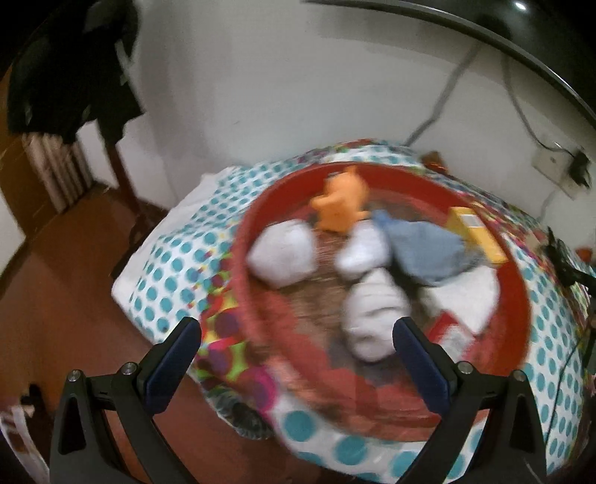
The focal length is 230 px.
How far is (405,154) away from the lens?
0.370m

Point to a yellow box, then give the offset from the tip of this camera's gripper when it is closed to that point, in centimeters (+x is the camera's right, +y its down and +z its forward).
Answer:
(477, 235), offset (19.3, -5.3, 5.9)

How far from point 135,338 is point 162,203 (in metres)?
0.697

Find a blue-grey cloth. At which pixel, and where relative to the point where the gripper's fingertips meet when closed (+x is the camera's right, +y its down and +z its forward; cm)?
(428, 253), offset (11.4, -3.3, 4.4)

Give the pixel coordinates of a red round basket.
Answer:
[518, 298]

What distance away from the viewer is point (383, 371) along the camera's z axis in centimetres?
15.3

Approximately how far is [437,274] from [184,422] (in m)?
0.828

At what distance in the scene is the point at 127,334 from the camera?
71.4 centimetres

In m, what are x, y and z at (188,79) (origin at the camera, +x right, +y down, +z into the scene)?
(-0.327, -0.519, 0.484)

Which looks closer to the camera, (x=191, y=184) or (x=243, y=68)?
(x=243, y=68)

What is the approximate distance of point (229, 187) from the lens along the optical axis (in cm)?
56.7

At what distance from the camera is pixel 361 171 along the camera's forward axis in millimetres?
305

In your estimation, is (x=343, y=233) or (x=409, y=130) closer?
(x=343, y=233)

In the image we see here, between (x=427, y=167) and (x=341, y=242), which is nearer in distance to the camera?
(x=341, y=242)

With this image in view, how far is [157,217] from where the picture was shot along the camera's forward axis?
0.959m

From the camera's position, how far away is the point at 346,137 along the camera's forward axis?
1.516 feet

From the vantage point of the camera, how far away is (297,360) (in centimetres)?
15.9

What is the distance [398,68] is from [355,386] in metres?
0.500

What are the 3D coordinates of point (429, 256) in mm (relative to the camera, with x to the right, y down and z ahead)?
(114, 4, 174)

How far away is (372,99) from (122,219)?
1512 mm
